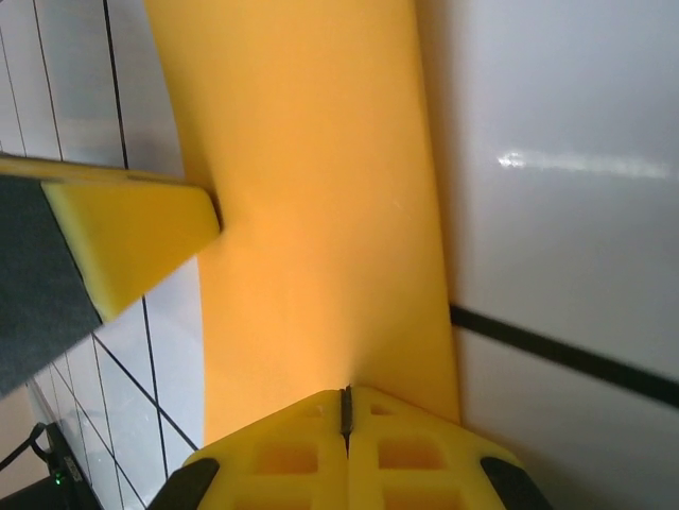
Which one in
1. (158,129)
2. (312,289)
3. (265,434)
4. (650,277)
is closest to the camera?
(650,277)

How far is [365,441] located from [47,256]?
3.19 inches

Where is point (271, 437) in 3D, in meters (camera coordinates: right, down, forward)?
(-0.011, 0.030, 0.070)

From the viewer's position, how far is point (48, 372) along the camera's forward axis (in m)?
0.445

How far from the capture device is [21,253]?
0.092 meters

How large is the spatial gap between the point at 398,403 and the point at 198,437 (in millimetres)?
121

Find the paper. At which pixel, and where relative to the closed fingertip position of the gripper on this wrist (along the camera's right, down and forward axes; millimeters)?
[307,213], offset (-9, -44, -2)

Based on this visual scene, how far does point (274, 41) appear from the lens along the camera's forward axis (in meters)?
0.086

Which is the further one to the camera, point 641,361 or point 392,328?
point 392,328

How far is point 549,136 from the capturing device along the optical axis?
5.6cm

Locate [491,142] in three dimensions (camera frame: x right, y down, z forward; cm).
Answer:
(2.3, -1.7, 6.2)

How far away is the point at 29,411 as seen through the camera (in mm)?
663

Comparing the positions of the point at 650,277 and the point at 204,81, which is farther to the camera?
the point at 204,81

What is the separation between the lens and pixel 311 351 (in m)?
0.101

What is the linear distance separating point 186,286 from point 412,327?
0.099m

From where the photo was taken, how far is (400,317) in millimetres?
78

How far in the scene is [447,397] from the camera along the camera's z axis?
7.6cm
